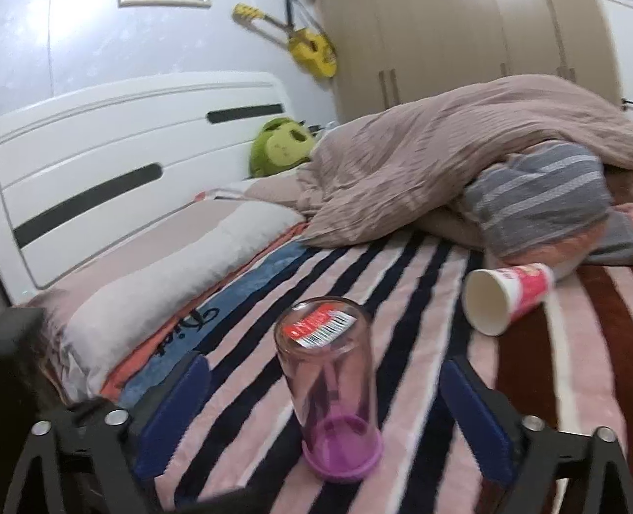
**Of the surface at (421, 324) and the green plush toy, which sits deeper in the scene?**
green plush toy

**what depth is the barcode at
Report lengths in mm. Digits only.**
172

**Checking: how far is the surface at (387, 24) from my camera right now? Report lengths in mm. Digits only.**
1595

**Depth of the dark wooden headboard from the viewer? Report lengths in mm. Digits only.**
Not in frame.

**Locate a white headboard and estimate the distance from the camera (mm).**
(126, 159), 761 millimeters

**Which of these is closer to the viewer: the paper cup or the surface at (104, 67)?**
paper cup

